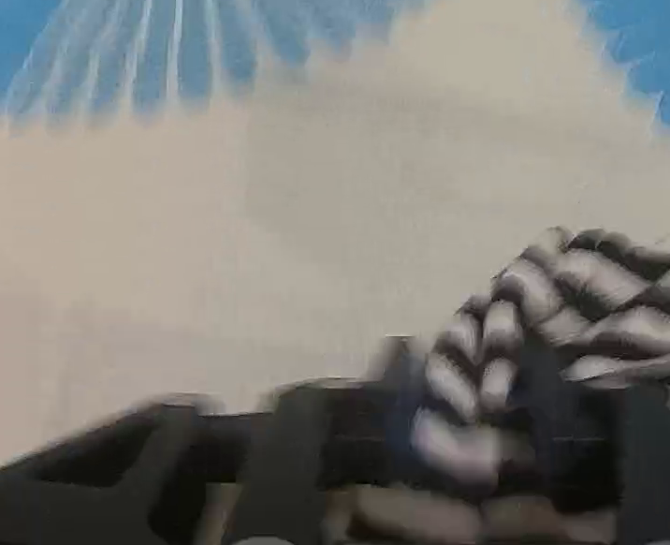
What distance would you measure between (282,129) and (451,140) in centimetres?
4.2

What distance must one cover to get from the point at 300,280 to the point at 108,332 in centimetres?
4.5

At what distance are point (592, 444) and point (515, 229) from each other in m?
0.078

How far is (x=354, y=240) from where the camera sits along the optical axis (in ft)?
0.517

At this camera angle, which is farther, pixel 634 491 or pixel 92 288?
pixel 92 288

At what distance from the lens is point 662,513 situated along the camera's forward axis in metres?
0.065

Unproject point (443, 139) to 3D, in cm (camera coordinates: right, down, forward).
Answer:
(2.7, -3.3, 16.9)

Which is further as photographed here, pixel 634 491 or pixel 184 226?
pixel 184 226

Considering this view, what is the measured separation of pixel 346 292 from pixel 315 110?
4.9 cm

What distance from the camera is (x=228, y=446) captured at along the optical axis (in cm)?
9.2

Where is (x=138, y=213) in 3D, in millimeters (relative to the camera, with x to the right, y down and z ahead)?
(-46, -13, 158)

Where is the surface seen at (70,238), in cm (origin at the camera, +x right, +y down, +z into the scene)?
(-6.2, -0.6, 15.5)

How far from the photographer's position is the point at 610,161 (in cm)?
16.9

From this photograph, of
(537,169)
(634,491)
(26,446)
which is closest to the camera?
(634,491)

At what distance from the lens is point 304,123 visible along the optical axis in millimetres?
169

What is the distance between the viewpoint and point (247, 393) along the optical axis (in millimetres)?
143

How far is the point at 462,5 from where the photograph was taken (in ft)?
0.613

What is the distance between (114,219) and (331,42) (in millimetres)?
74

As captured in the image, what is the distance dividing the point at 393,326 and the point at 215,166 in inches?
2.23

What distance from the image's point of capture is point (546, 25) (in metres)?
0.186

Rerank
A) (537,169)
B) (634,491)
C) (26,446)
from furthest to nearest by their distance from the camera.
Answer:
(537,169) → (26,446) → (634,491)

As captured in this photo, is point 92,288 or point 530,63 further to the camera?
point 530,63

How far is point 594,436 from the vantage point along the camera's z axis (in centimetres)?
9.1
